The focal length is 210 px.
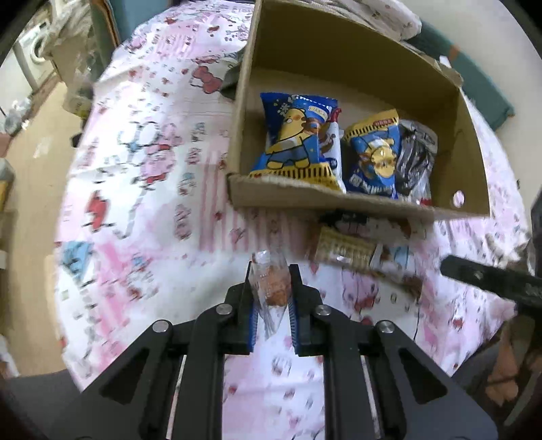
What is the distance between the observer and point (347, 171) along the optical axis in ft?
0.623

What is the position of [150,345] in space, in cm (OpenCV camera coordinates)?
(-4.1, 4.4, 5.2)

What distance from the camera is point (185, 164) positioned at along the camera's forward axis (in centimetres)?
18.5

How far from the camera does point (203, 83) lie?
0.223 metres

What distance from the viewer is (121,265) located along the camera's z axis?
0.139 meters

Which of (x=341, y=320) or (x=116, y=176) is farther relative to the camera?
(x=116, y=176)

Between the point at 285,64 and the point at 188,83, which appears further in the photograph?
the point at 188,83

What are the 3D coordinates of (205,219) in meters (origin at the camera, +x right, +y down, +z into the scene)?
(-0.056, 0.002, 0.171)

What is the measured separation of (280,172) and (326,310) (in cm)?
10.7

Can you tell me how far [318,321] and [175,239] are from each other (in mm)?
132

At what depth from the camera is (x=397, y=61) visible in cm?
15.8

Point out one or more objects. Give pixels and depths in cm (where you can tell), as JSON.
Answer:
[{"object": "patterned bedsheet", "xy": [142, 190], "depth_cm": 16.4}, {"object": "clear-wrapped snack", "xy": [271, 288]}]

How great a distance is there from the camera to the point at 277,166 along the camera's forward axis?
0.506ft

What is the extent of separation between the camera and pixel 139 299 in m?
0.136

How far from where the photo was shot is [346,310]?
0.551 feet

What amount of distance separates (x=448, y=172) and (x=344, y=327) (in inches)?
10.91

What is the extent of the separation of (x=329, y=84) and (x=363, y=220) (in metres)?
0.179

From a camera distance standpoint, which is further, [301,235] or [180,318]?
[301,235]
